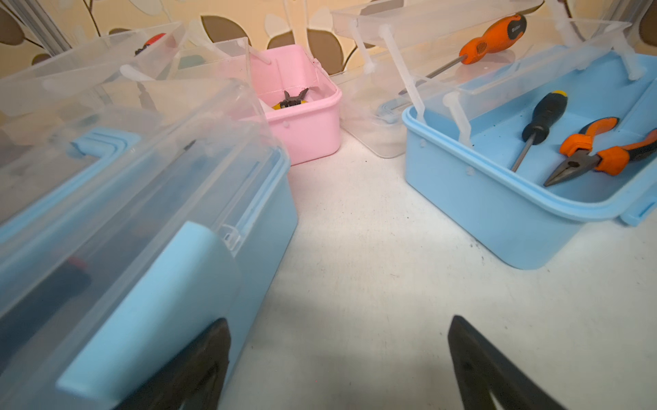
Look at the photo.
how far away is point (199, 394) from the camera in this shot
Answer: 8.0 centimeters.
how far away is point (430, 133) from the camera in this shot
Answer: 18.5 centimeters.
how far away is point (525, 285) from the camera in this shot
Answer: 16.7 centimeters.
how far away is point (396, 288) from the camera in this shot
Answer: 17.7 centimeters.
